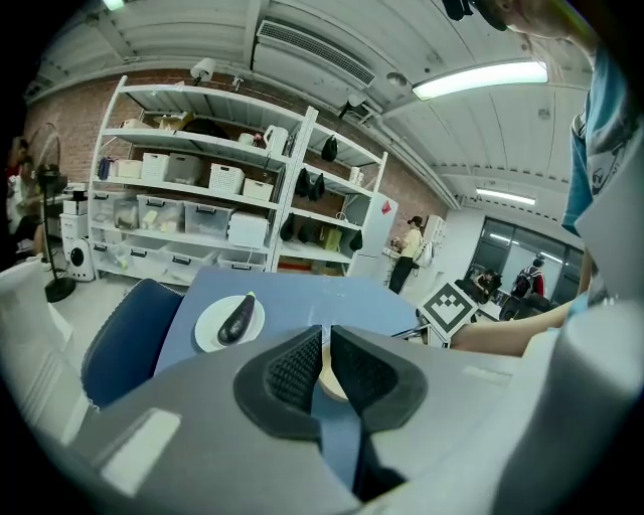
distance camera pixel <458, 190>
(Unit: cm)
308.4 centimetres

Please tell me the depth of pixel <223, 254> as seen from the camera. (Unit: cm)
126.7 centimetres

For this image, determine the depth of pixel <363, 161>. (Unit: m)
1.745 metres

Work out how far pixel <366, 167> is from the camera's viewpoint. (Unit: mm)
2218 millimetres

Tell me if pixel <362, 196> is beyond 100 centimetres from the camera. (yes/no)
Yes

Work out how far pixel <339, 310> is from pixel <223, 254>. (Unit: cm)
129.3 centimetres

